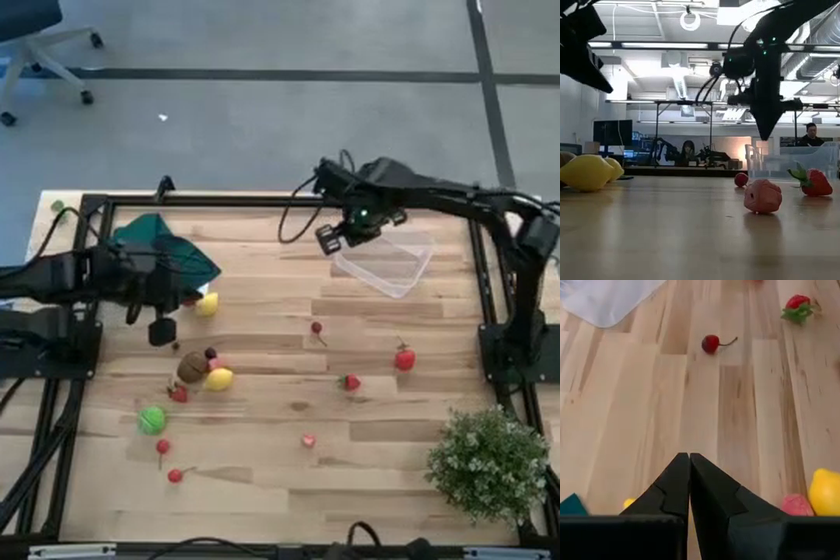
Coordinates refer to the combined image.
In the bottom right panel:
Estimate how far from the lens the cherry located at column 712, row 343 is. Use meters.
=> 0.332 metres.
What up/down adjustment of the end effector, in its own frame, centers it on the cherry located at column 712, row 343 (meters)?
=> 0.040 metres up.
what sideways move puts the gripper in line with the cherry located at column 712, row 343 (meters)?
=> 0.045 metres right.
